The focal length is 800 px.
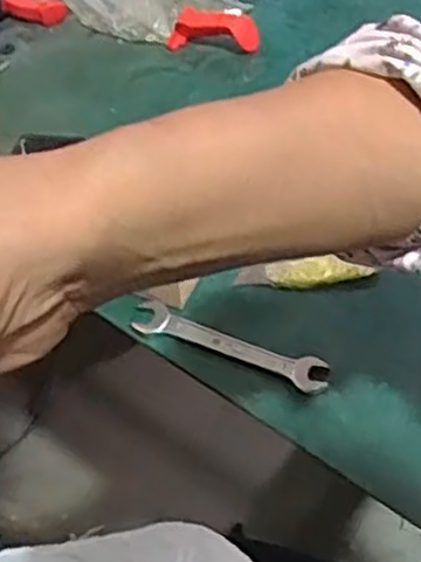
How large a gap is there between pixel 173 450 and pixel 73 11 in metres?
0.746

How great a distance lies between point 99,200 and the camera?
204 millimetres

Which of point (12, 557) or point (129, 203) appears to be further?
point (12, 557)

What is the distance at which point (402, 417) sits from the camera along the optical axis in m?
0.496

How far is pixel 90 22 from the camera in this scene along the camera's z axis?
74.9 cm

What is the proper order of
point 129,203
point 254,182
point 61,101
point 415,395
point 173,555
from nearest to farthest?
point 129,203 < point 254,182 < point 173,555 < point 415,395 < point 61,101

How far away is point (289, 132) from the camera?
0.777ft

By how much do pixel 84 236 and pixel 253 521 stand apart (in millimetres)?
1139

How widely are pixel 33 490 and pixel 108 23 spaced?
0.745 m

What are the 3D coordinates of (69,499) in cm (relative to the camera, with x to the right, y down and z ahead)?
(-21.1, 32.7, 123.0)

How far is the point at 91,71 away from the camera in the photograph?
70.0cm

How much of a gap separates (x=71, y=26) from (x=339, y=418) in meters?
0.465

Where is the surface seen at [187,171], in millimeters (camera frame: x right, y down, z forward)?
(-6, -31, 220)

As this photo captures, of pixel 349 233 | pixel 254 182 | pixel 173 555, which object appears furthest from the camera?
pixel 173 555

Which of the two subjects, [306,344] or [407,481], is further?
[306,344]

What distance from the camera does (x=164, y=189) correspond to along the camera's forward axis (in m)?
0.217

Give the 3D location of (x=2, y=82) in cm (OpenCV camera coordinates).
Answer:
(-18.3, -17.6, 70.1)

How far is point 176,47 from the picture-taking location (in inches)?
28.97

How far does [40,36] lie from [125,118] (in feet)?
0.432

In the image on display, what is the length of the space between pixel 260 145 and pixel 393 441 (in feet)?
0.992

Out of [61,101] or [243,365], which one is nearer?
[243,365]

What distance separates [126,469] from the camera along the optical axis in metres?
1.261

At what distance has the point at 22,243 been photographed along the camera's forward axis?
194mm
